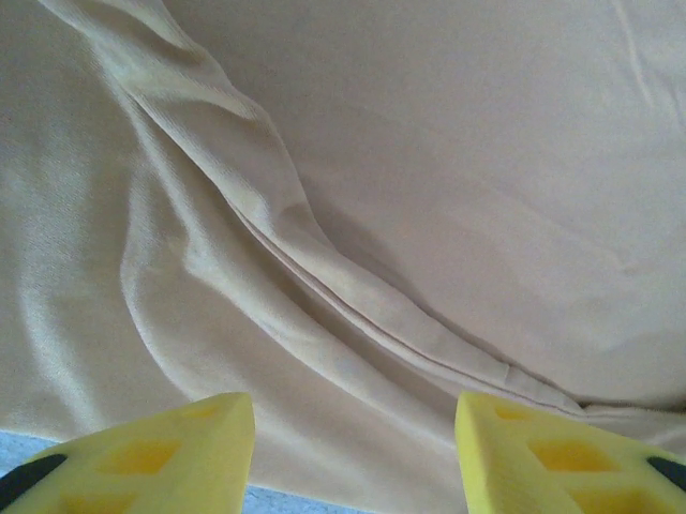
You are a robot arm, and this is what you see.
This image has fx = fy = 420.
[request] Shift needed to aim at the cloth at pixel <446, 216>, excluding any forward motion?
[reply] 3.1cm right / 2.3cm up
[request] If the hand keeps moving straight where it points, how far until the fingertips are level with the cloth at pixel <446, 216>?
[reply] 6.7cm
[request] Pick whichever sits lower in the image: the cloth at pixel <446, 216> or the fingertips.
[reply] the fingertips
